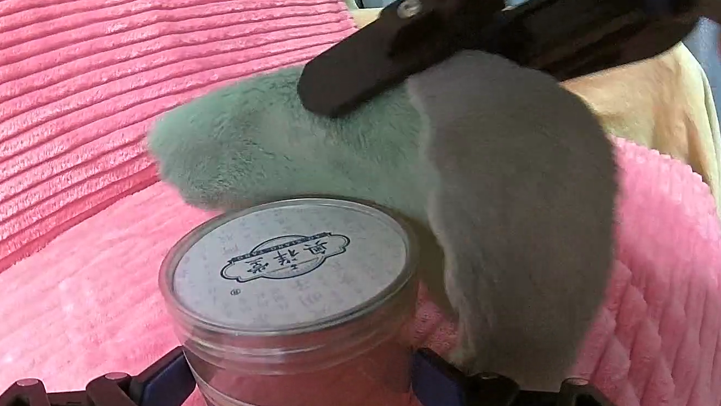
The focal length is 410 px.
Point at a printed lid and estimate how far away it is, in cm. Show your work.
Location: (290, 266)
Edges: (166, 286), (413, 245)
Apparent size = √((413 − 166)² + (286 − 245)²) = 250 px
True size ≈ 7.0 cm
Depth = focal length × true size / apparent size = 410 × 7.0 / 250 = 11.5 cm
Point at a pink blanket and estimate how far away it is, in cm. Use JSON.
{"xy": [30, 330], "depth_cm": 24.4}
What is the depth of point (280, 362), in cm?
9.7
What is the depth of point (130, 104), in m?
0.376
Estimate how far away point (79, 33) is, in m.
0.324
